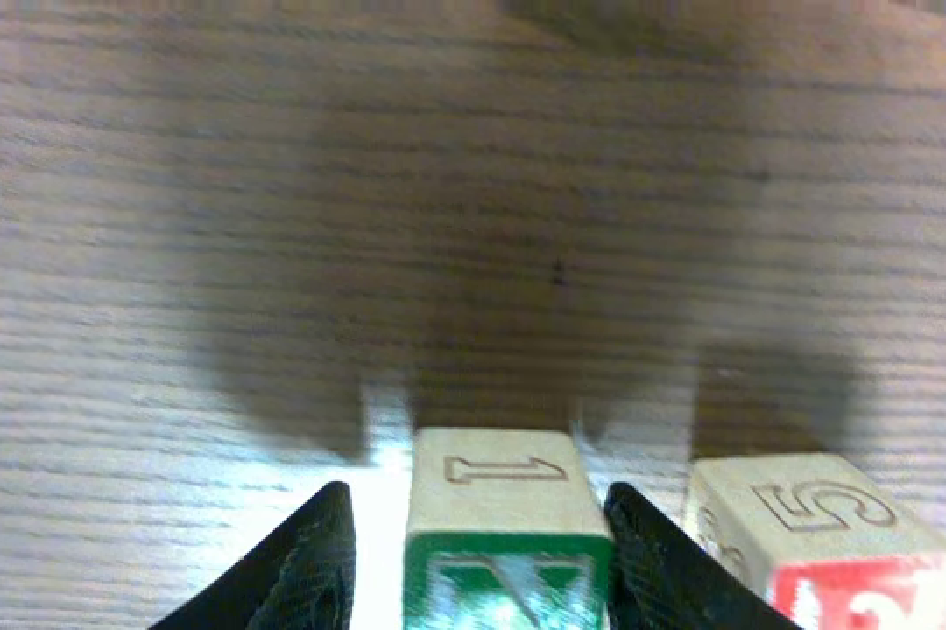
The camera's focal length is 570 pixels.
Going left to right through the image, is the green-faced cube at x=500, y=524 the first of the green-faced cube at x=500, y=524 and the red cube at x=818, y=536 you would count?
Answer: Yes.
In a horizontally flipped copy of this photo, is the green-faced cube at x=500, y=524 to the right or left of the red cube at x=818, y=536?
Answer: Right.
